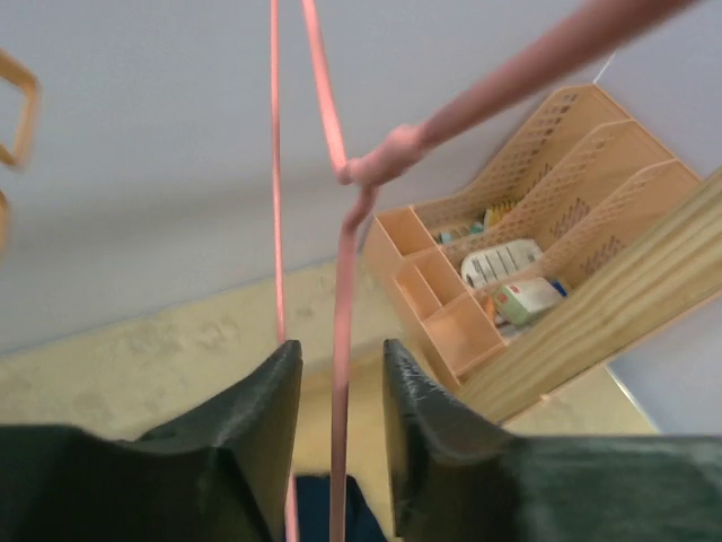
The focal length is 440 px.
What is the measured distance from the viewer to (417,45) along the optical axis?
1.441 ft

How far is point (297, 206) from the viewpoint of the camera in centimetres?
54.6

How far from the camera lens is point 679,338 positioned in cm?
62.8

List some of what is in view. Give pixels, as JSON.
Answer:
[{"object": "thin pink hanger", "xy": [342, 282]}]

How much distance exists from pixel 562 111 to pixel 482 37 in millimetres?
238

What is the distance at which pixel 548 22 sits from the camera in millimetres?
502

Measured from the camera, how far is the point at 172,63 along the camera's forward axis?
0.339m

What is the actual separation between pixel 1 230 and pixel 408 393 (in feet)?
1.403

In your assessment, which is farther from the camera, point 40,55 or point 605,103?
point 605,103

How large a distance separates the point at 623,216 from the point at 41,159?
27.35 inches

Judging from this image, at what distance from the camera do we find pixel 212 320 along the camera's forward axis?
57.5 cm

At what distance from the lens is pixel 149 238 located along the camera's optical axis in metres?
0.467

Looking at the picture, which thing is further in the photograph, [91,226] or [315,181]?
[315,181]

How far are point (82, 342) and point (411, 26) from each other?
507mm

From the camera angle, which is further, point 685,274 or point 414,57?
point 414,57

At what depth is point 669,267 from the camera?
0.791 ft

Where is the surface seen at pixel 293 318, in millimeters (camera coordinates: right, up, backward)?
(-100, -61, -605)

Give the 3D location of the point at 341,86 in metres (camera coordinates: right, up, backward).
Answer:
(-0.025, 0.187, -0.434)
